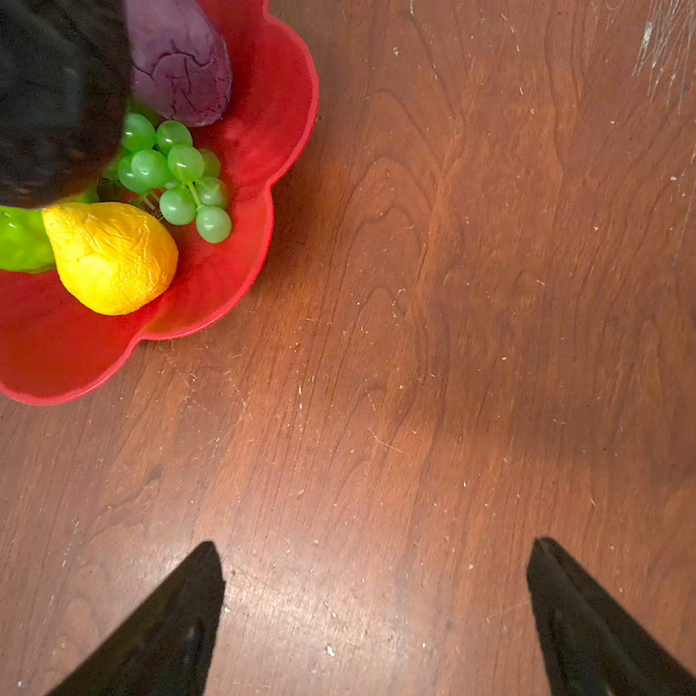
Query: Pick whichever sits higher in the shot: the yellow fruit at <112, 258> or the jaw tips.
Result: The yellow fruit at <112, 258>.
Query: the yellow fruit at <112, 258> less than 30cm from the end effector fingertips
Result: yes
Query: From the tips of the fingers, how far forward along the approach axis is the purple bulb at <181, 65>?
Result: Approx. 7.1in.
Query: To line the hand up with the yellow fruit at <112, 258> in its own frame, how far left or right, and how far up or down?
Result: Left by 5.0in; up by 1.3in.
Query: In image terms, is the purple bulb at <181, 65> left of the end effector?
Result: yes
